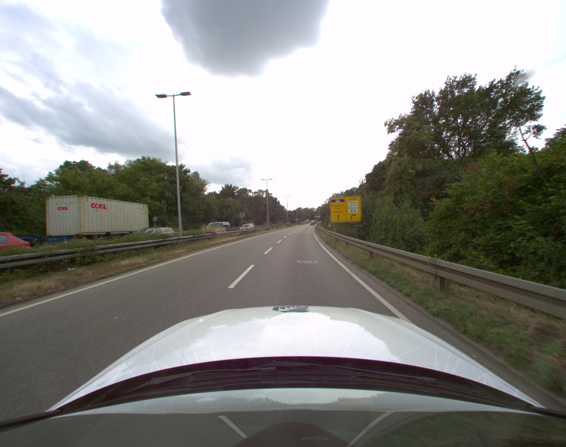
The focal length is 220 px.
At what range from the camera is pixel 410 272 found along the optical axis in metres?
5.77

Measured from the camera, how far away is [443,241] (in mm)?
9150

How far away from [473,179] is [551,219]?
3.09 metres

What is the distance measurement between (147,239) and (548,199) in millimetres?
14374

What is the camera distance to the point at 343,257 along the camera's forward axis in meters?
9.95

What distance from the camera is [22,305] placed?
4.33 metres

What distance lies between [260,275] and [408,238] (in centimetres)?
1007

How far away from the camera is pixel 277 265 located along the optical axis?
27.3ft

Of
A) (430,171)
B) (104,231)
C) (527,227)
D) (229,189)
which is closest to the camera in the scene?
(527,227)

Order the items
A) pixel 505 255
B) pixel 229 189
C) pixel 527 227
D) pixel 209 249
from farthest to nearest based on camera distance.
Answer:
pixel 229 189 → pixel 209 249 → pixel 505 255 → pixel 527 227

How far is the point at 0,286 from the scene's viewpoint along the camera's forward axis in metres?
5.51

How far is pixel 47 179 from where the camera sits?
89.6ft

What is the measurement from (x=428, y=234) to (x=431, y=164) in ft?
45.1

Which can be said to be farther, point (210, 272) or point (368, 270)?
point (210, 272)

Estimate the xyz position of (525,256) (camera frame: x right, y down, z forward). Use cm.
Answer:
(652, 87, 584)

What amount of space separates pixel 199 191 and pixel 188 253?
54046 mm

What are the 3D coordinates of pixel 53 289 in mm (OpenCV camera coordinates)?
(-5109, 1457, 5057)

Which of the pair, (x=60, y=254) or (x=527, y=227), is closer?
(x=527, y=227)

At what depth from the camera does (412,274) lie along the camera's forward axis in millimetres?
5512

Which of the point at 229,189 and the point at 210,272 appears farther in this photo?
the point at 229,189

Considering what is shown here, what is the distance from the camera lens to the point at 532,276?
18.7 feet

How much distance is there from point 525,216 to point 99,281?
11.7 m

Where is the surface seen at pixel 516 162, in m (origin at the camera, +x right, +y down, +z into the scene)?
(7.62, -1.97, 7.06)
